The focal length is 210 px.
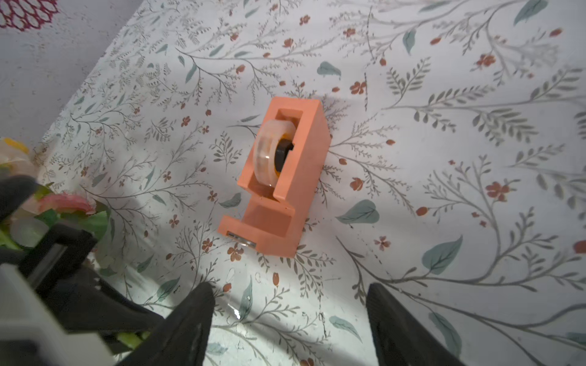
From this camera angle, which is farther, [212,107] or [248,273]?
[212,107]

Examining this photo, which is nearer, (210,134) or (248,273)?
(248,273)

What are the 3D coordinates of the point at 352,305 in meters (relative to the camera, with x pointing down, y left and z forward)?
(0.088, -0.047, 0.154)

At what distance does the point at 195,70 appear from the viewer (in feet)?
1.094

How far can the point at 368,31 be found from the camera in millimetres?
240

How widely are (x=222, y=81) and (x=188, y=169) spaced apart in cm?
13.1

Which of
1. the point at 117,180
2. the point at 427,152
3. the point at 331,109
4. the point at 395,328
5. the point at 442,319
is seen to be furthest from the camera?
the point at 117,180

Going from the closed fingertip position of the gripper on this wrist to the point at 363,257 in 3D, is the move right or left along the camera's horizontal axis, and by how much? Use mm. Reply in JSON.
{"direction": "right", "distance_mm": 57}

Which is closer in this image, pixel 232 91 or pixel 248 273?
pixel 248 273

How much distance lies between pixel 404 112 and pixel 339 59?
0.101 m

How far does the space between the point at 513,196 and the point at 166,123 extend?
1.295 ft

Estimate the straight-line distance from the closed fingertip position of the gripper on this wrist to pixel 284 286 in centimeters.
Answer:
8.7

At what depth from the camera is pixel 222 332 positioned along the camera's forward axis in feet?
0.587

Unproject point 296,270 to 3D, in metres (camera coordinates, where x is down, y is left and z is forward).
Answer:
(0.073, -0.005, 0.175)

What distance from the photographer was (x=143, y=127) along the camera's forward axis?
32.7cm

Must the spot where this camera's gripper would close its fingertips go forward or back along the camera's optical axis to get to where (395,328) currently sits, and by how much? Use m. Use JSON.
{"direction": "back", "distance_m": 0.023}

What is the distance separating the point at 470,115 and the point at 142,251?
0.357m

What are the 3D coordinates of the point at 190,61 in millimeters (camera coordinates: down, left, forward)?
(-187, 171, 347)

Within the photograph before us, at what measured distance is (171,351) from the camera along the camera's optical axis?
64 millimetres

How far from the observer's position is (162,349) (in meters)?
0.060

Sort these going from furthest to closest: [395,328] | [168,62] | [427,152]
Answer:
1. [168,62]
2. [427,152]
3. [395,328]

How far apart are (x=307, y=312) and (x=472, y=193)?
15.2 centimetres

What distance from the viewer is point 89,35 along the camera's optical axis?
0.510 metres

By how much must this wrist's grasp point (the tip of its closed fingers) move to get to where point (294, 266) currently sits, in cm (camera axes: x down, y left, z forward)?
(1.9, -0.3, 8.2)

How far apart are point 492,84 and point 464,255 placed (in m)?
0.140

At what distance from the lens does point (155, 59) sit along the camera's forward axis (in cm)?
39.3

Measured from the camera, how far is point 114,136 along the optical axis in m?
0.346
